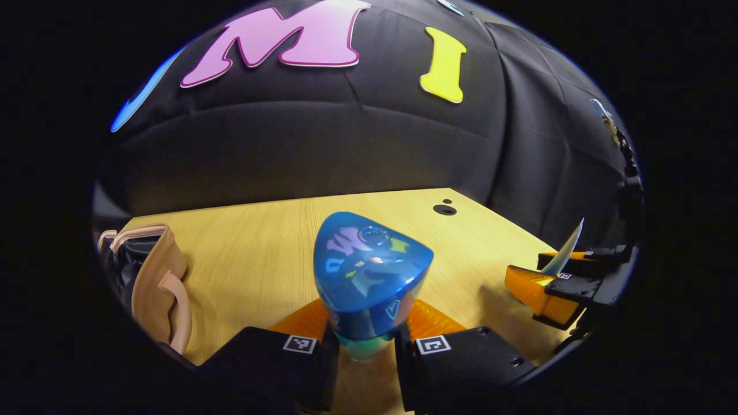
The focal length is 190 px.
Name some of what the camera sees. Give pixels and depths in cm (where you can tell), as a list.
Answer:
- blue bottle (369, 274): 6.6 cm
- thin pale tube (567, 251)
- wooden table (259, 253): 24.1 cm
- suitcase (153, 282)

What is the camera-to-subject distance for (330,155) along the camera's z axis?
0.36 metres

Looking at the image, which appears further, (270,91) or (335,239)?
(270,91)

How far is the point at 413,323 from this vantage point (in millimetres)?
88

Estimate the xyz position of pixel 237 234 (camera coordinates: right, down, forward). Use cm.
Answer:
(-23.9, 4.9, 27.5)

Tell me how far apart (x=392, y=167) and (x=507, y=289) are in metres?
0.37

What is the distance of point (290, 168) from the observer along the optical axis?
0.35 m

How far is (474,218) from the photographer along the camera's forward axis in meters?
0.38

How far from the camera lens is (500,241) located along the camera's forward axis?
305 mm

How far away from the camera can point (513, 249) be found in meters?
0.28

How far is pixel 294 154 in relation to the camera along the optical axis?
0.33 meters

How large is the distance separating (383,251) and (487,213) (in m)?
0.46

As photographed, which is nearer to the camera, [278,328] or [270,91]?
[278,328]

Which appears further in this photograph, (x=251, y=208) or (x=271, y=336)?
(x=251, y=208)

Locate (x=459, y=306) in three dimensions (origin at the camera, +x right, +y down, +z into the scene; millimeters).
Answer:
(112, 134, 177)

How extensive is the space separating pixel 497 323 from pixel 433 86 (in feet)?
1.70

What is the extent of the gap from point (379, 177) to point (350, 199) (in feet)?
0.30

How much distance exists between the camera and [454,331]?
73 millimetres
